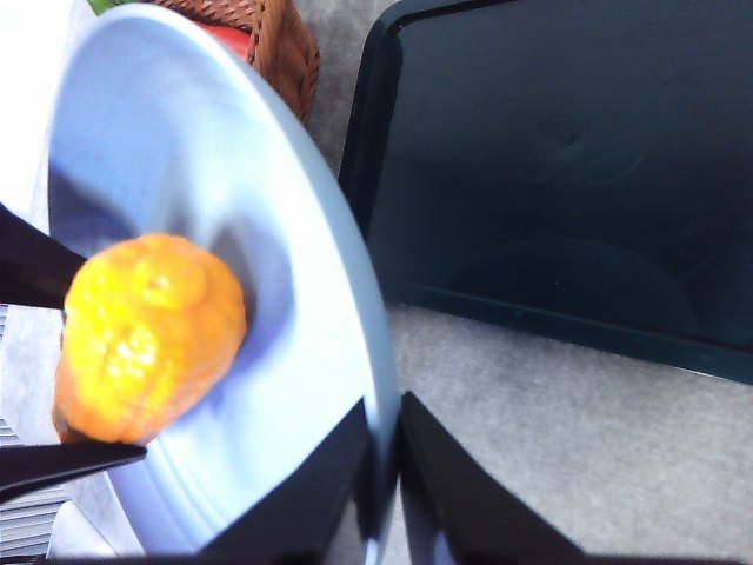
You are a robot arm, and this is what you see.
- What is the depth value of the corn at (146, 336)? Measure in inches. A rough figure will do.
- 5 inches
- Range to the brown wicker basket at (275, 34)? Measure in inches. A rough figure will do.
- 11 inches
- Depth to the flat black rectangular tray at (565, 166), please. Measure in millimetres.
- 233 millimetres
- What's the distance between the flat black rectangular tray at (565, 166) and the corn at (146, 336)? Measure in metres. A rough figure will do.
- 0.18 metres
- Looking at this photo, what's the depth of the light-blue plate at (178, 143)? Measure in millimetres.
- 161 millimetres
